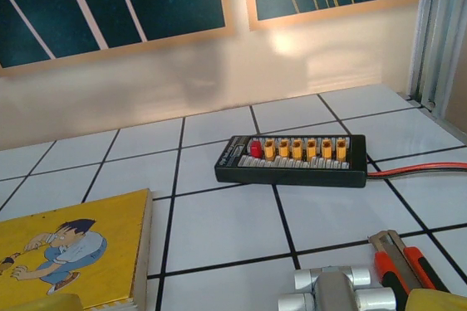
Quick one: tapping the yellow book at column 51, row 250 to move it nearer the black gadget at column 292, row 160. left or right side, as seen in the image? left
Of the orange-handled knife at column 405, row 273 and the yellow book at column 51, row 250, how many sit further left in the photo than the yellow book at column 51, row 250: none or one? none
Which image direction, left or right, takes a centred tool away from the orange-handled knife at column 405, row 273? left
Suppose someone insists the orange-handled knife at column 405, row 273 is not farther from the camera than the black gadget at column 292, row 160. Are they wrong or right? right
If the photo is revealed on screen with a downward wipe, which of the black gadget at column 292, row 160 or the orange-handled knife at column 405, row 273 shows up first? the black gadget
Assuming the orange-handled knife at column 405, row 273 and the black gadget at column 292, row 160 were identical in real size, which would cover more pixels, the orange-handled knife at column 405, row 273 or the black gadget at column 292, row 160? the orange-handled knife
